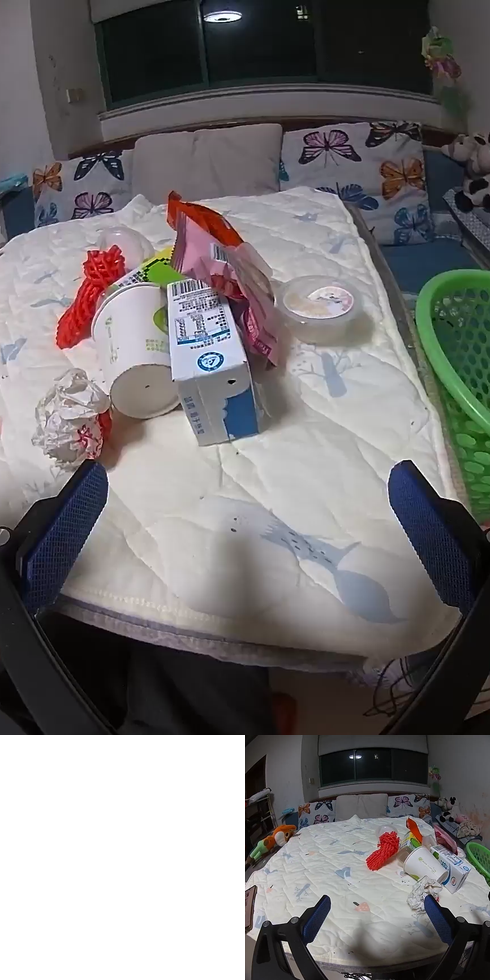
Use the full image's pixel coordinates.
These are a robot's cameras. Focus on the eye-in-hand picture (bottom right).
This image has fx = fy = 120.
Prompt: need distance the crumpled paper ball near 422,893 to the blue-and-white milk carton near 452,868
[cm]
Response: About 9 cm.

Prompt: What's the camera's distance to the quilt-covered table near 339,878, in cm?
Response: 28 cm, roughly.

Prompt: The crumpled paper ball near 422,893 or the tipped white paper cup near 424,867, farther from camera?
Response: the tipped white paper cup

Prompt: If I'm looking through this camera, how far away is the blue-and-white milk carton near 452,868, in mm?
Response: Its depth is about 190 mm.

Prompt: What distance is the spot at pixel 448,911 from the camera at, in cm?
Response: Estimated at 7 cm.

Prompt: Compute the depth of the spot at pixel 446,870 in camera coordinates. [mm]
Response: About 194 mm from the camera.

